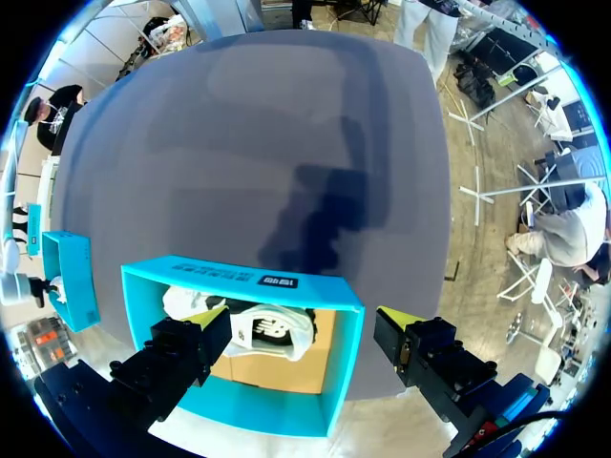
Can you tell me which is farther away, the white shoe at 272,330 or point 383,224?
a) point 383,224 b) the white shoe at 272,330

a

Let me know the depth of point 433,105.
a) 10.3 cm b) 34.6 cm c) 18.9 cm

b

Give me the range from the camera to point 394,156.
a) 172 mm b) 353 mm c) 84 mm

b

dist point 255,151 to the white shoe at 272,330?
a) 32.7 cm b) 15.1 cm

a

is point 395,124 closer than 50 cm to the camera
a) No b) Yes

b

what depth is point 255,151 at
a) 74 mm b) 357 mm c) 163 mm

b

